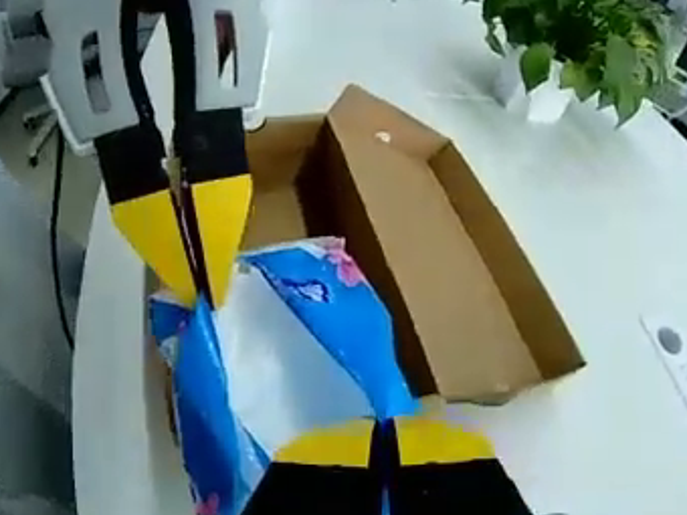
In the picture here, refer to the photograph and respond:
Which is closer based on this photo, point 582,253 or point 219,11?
point 219,11

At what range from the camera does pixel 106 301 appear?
340mm

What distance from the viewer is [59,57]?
99mm

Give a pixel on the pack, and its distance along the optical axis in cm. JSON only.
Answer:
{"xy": [277, 350], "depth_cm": 14.4}

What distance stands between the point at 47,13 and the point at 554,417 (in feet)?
1.369

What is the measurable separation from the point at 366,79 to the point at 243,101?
1.895ft

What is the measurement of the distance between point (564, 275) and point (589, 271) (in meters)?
0.040

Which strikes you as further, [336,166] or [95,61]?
[336,166]

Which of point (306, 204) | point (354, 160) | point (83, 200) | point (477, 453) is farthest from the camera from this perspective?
point (83, 200)

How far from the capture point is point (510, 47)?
0.582 metres

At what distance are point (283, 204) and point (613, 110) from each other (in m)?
0.778

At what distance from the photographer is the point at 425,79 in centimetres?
68.1

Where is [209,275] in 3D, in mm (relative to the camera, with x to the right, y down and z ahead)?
(-46, 7, 142)

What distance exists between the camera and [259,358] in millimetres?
143

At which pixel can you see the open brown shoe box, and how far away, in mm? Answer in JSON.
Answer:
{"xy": [433, 259], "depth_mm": 342}

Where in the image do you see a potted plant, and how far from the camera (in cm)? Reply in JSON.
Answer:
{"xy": [574, 15], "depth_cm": 45.9}

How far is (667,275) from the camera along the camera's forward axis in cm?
45.0

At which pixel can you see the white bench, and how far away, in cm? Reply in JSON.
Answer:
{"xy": [685, 277], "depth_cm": 45.3}

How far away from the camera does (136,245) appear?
0.127m

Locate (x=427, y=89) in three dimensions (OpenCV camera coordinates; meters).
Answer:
(0.136, -0.278, 0.658)

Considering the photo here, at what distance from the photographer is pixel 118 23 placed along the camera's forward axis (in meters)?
0.104
